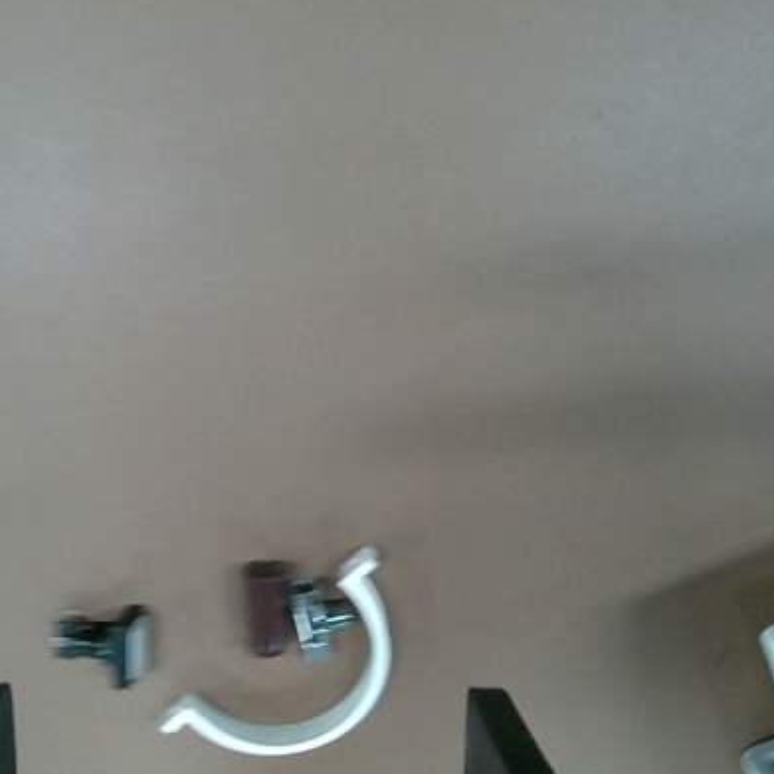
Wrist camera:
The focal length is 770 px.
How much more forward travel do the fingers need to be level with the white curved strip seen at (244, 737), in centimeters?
It's 38.2 cm.

